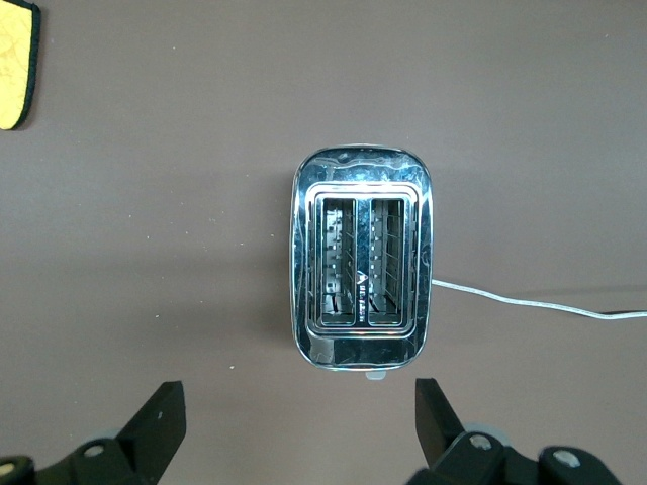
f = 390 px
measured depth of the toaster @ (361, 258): 424 mm
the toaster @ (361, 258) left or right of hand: right
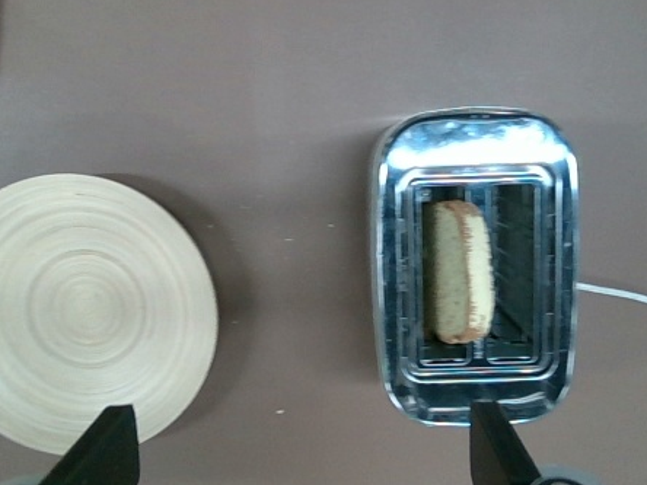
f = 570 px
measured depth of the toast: 400 mm
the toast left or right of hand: right
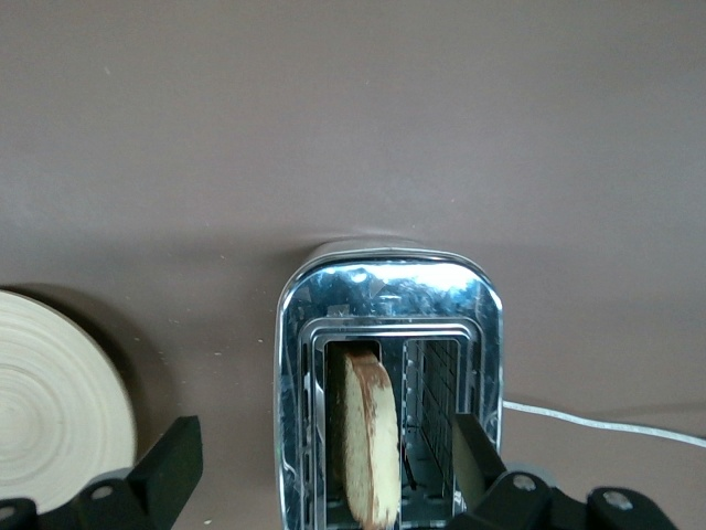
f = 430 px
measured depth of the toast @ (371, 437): 243 mm
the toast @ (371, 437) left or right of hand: right
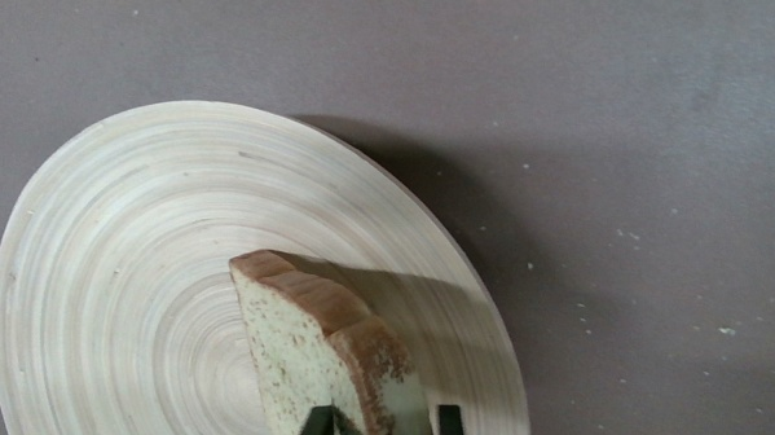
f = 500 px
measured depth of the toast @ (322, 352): 151 mm
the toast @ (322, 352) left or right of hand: left
